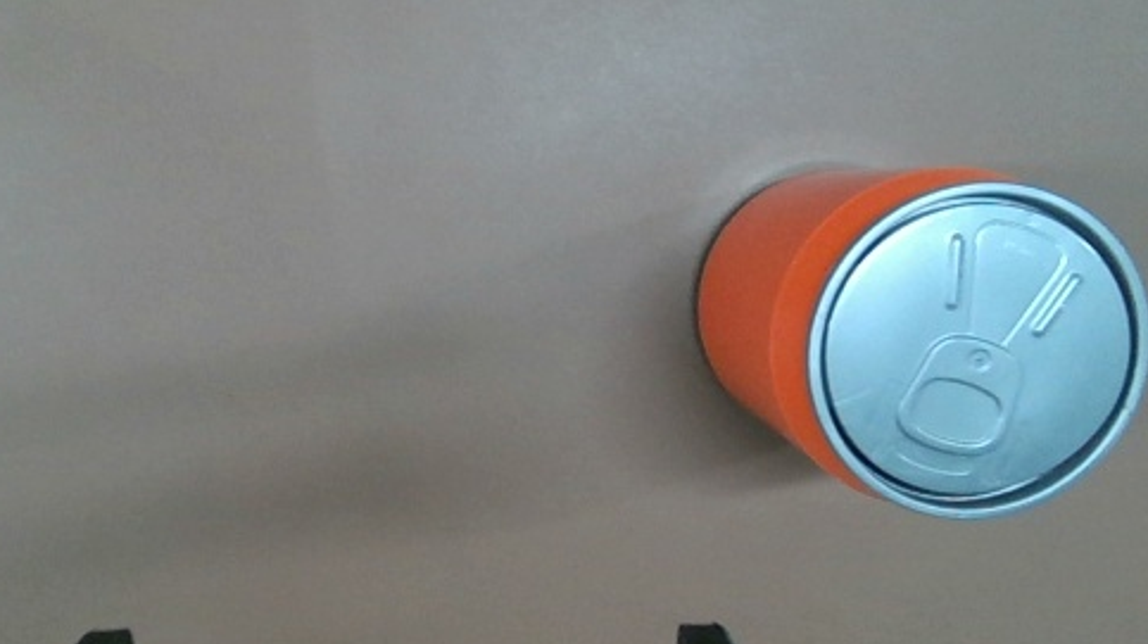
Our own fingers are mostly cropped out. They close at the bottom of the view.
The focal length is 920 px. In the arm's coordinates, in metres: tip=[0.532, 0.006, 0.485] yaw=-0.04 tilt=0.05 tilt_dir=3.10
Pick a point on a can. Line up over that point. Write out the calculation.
Can: pixel (935, 326)
Going straight down, the gripper lands at: (482, 309)
Error right in the picture ≈ 0.224 m
Error up in the picture ≈ 0.015 m
Picture right, in the arm's axes = (cos(yaw), sin(yaw)) = (cos(-0.04), sin(-0.04)) = (0.999, -0.040)
Picture up, in the arm's axes = (-sin(yaw), cos(yaw)) = (0.040, 0.999)
Move = error right × picture right + error up × picture up = 0.224 × (0.999, -0.040) + 0.015 × (0.040, 0.999) = (0.224, 0.006) m
Goal = tip + move = (0.532, 0.006) + (0.224, 0.006) = (0.756, 0.012) m
Length of the move = √(0.224² + 0.006²) = 0.224 m
Lined up already (within 0.02 m)? 0.224 ≥ 0.02, so no
